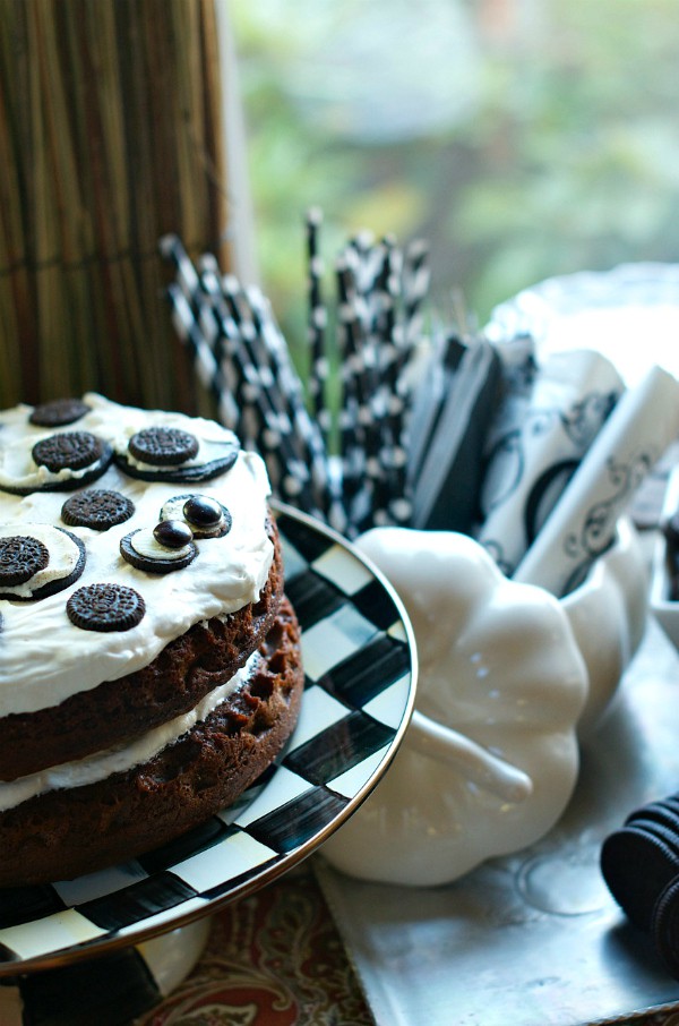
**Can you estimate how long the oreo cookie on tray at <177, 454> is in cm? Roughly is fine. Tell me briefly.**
It comes to about 5 centimeters.

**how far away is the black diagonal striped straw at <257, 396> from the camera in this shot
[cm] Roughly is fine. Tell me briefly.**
It's roughly 79 centimeters from the lens.

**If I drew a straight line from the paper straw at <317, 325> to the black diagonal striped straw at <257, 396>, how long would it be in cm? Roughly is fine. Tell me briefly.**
It comes to 5 centimeters.

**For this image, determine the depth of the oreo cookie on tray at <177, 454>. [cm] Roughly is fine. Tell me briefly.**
Looks like 67 centimeters.

